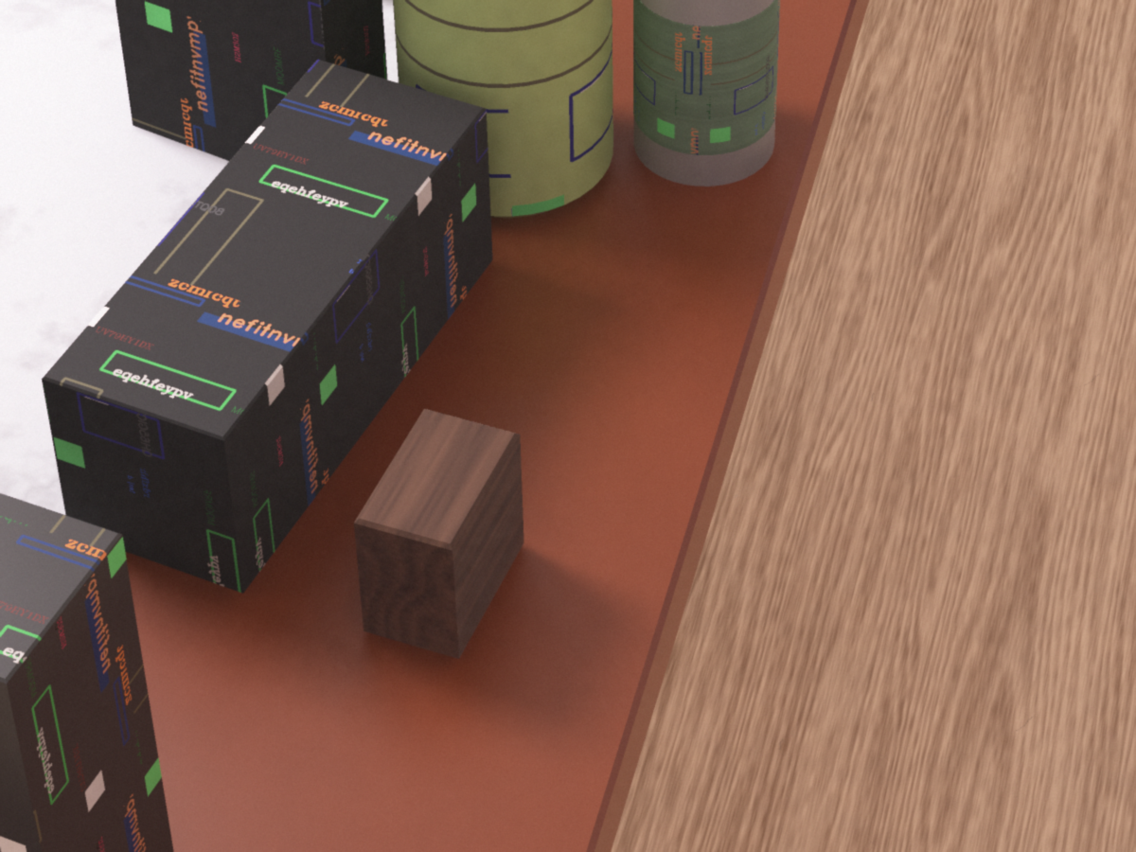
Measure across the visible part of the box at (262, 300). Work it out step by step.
Physical size ≈ 9.8 cm
Edge pixels: (169, 231), (389, 396)
Size in pixels = sqrt((389 - 169)^2 + (396 - 231)^2) = 275 px
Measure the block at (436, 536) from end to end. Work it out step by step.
Physical size ≈ 7.7 cm
Edge pixels: (381, 635), (497, 428)
Size in pixels = sqrt((497 - 381)^2 + (635 - 428)^2) = 237 px
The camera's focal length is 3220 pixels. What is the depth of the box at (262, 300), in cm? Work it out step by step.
Depth = focal length * physical size / size in pixels = 3220 * 9.8 / 275 = 114.7 cm
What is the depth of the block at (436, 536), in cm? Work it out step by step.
Depth = focal length * physical size / size in pixels = 3220 * 7.7 / 237 = 104.6 cm
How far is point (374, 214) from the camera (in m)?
1.082
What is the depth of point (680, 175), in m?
1.200
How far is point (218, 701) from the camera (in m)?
1.023
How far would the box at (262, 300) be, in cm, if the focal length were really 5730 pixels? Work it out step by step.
Depth = focal length * physical size / size in pixels = 5730 * 9.8 / 275 = 204.2 cm
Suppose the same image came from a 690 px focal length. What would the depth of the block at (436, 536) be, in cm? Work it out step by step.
Depth = focal length * physical size / size in pixels = 690 * 7.7 / 237 = 22.4 cm
